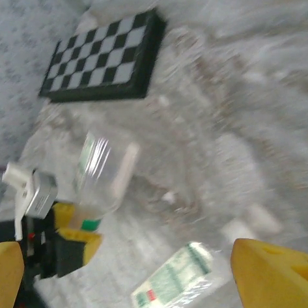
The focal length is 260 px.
wrist image vertical delta from the tool axis to the green-labelled bottle at column 176, row 287 (mm; use signs: + is down): 192
TCP to the green-labelled bottle at column 176, row 287 along tool axis (mm): 133
the green-labelled bottle at column 176, row 287 left/right from fingers (mm; count right as positive): 60
